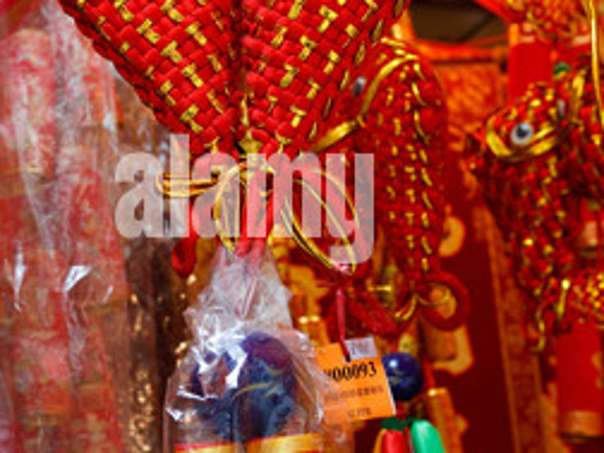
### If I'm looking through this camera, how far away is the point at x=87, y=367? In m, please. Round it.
1.07 meters

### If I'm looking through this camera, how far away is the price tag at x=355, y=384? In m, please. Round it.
0.92 meters

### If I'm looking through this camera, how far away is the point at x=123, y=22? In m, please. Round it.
0.88 meters

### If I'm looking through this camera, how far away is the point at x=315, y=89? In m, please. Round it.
0.88 meters

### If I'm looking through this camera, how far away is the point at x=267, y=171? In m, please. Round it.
0.87 meters

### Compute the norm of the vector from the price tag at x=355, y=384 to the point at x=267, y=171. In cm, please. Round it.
13 centimeters

